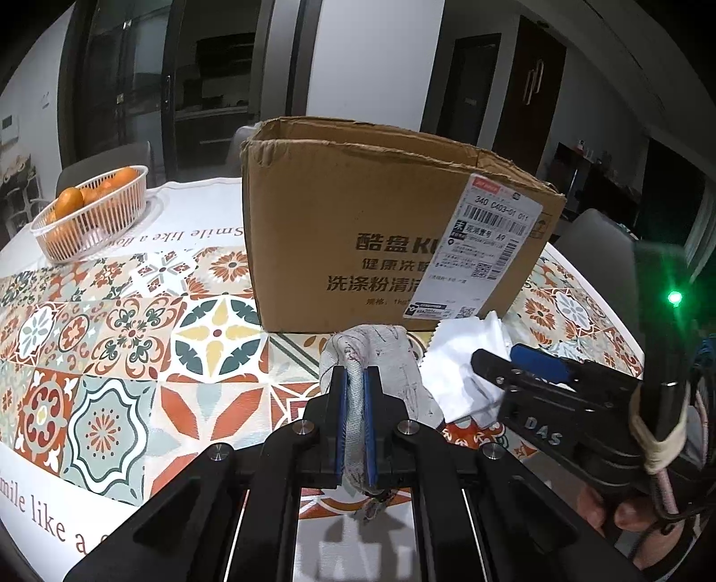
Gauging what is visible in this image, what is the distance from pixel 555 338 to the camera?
0.850ft

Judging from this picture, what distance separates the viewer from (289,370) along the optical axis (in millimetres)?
195

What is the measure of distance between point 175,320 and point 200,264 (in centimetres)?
8.6

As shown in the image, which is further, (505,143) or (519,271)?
(505,143)

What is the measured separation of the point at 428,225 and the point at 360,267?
0.171 ft

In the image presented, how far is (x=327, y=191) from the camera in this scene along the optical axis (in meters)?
0.139

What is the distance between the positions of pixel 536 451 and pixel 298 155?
25.9cm

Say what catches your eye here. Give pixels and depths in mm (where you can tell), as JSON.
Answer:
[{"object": "white basket", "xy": [90, 214]}, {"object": "cardboard box", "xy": [358, 214], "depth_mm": 152}, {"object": "grey patterned cloth", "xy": [381, 357]}]

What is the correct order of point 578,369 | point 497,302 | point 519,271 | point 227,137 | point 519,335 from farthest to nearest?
point 227,137
point 519,335
point 497,302
point 519,271
point 578,369

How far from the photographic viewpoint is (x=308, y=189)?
0.137 m

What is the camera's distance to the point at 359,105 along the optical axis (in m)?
1.059

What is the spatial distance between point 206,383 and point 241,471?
0.449 feet

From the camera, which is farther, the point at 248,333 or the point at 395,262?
the point at 248,333

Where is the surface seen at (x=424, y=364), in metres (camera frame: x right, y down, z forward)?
(0.052, 0.044, 0.196)

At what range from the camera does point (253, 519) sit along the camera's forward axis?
0.041 meters

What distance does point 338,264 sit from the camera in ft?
0.574

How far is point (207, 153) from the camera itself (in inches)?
98.08

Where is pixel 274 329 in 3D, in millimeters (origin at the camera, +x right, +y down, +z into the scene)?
(-64, 20, 212)
